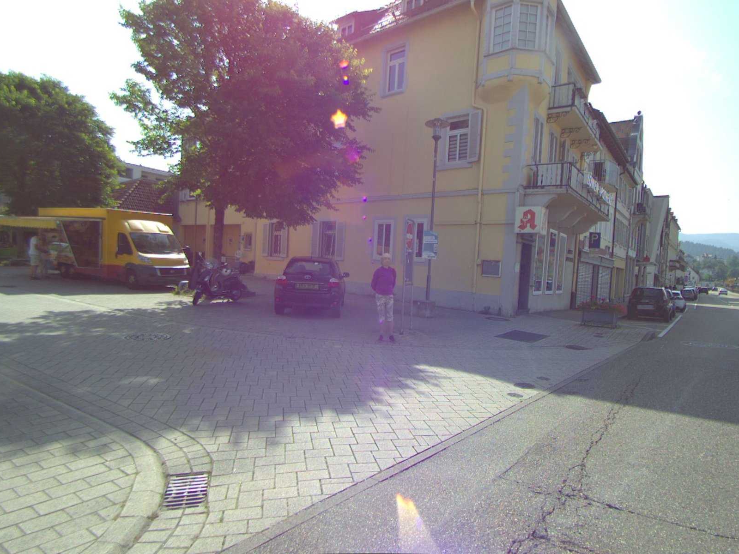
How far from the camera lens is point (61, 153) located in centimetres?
2403

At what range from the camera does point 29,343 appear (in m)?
7.14

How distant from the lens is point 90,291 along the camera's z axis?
14.2 metres

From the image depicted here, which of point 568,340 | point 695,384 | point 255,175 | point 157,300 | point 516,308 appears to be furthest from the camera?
point 516,308

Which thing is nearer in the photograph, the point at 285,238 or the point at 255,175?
the point at 255,175

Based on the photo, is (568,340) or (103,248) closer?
(568,340)

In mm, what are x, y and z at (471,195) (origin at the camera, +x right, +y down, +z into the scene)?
(3552, -2731, 15794)

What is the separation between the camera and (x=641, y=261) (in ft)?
175

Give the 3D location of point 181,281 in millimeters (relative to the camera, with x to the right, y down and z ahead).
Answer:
(-6437, 140, 15689)

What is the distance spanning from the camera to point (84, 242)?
53.6 ft

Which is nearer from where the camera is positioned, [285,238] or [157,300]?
[157,300]

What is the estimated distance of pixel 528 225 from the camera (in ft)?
46.5

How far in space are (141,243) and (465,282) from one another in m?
12.4

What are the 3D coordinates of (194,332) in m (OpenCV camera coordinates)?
(-3.36, 1.02, 8.80)

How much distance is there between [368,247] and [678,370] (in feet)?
42.4

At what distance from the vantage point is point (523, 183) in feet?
50.0

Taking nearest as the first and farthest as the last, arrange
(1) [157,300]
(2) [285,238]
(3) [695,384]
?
1. (3) [695,384]
2. (1) [157,300]
3. (2) [285,238]

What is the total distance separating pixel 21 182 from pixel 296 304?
65.4 feet

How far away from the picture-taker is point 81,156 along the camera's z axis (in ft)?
79.6

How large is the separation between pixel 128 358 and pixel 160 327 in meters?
2.63

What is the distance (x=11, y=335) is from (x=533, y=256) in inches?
587

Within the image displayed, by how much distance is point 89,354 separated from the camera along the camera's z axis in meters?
6.74

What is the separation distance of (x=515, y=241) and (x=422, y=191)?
4018 millimetres
